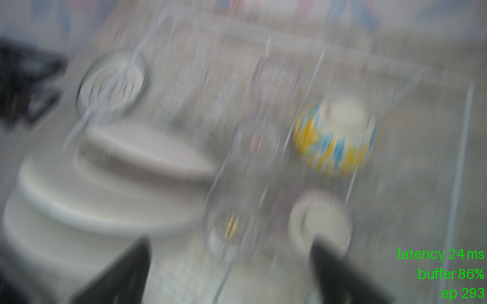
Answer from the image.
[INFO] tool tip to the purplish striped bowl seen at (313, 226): 14.2 cm.
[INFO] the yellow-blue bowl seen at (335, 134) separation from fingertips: 21.5 cm.
